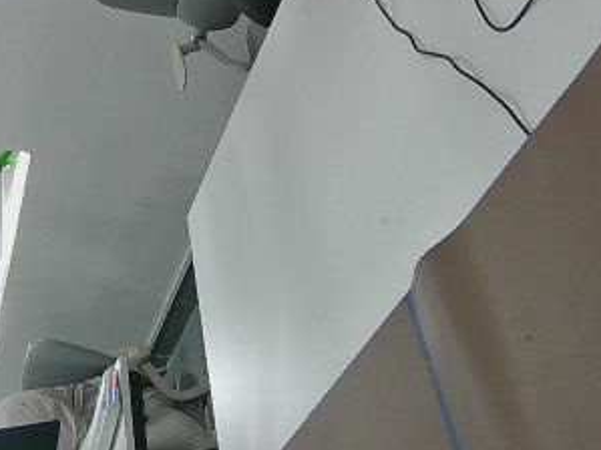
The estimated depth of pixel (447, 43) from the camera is 99 cm.
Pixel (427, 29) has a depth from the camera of 103 cm.
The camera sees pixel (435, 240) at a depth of 97 cm.
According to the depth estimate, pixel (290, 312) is 127 cm from the camera.
